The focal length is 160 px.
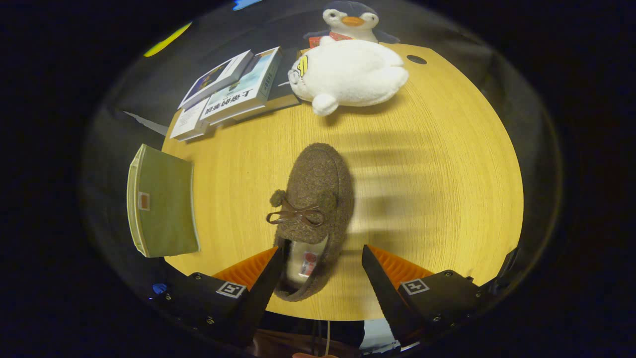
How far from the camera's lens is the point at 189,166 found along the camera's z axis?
327mm

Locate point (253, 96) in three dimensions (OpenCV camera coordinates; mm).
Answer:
(-121, -176, 223)

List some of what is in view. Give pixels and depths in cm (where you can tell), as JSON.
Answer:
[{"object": "green storage box", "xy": [161, 201]}, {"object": "round wooden table", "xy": [437, 189], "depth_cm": 20.0}, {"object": "white plush toy", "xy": [350, 74], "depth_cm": 16.0}, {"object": "thin brown bow", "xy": [292, 213], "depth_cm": 17.5}, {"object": "penguin plush", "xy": [350, 20]}, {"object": "brown fuzzy shoe", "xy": [313, 199], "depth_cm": 17.5}]

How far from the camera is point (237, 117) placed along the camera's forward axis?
0.292 metres

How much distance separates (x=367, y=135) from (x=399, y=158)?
2.61 inches

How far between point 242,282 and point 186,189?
38.2 centimetres

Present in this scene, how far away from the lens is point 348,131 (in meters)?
0.253

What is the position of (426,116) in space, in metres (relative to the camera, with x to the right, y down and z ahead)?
(0.182, -0.141, 0.223)

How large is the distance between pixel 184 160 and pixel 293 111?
32.3 cm

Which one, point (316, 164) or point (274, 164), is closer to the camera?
point (316, 164)

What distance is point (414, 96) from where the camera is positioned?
23.2cm

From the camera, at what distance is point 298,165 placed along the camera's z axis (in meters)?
0.199

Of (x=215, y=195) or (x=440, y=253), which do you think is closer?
(x=440, y=253)

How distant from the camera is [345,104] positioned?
215 millimetres

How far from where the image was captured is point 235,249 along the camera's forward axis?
267 mm

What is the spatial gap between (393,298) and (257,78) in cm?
40.0

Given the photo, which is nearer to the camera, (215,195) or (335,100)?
(335,100)

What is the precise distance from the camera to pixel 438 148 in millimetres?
209
